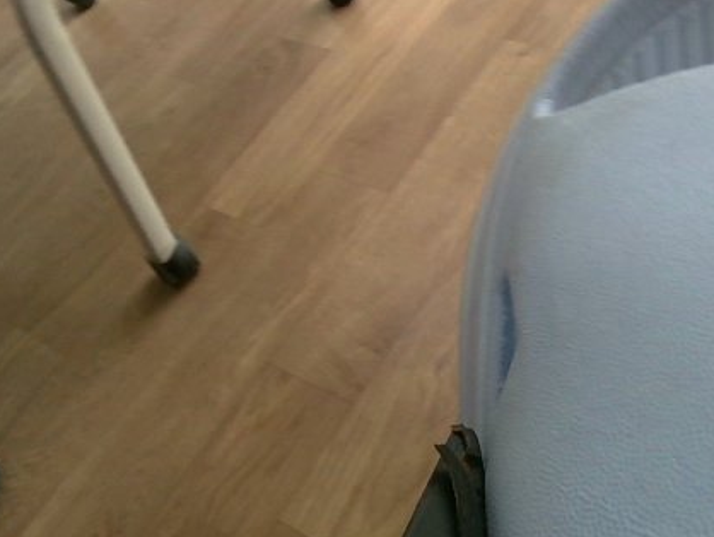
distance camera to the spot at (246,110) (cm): 91.2
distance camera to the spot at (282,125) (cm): 87.3
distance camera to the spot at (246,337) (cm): 70.5
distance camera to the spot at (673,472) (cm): 5.7
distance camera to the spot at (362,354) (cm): 64.9
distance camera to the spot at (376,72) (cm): 88.0
